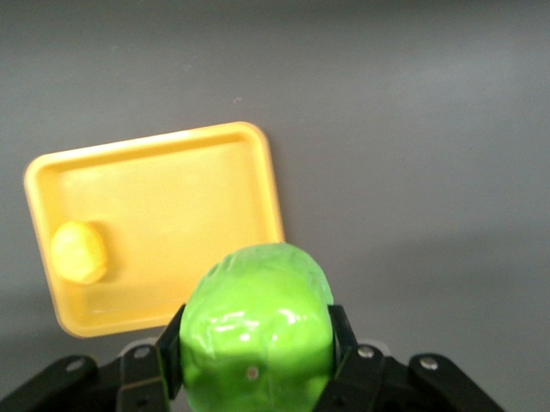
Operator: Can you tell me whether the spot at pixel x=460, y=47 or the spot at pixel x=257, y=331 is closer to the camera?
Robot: the spot at pixel x=257, y=331
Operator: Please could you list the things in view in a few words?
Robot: Yellow tray, small yellow object, shiny green object, black gripper, grey surface
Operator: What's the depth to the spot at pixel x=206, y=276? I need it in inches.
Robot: 6.0 inches
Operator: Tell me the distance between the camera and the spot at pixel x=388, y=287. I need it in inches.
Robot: 20.0 inches
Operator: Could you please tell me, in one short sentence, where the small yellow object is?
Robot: The small yellow object is on the yellow tray.
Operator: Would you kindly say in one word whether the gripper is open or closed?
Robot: Closed
